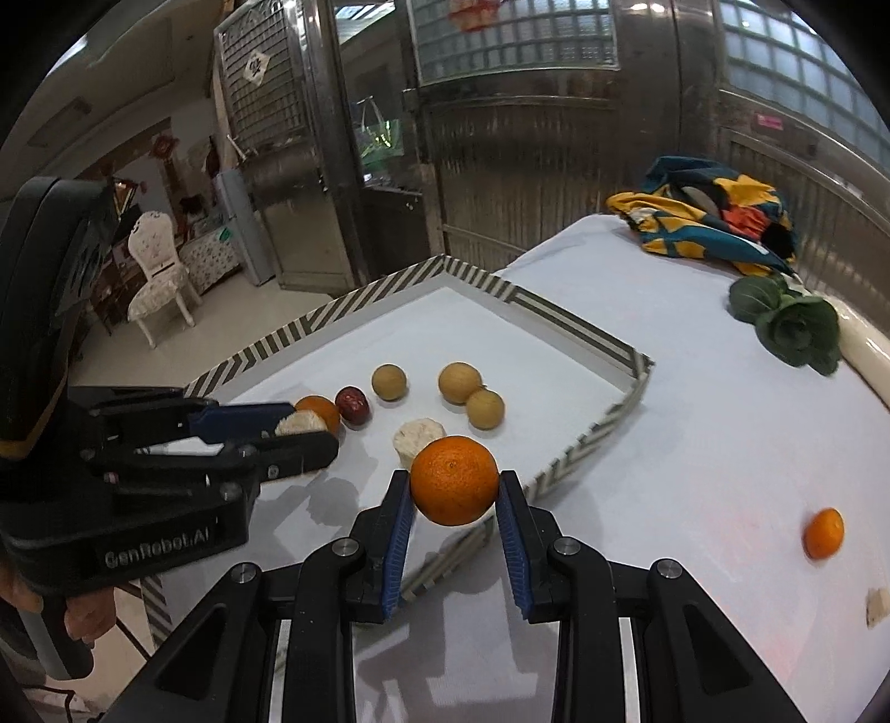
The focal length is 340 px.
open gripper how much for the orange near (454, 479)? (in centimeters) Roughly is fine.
3 centimeters
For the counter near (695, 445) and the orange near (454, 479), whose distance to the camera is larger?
the counter
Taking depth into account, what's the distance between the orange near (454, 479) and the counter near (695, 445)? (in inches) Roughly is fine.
7 inches
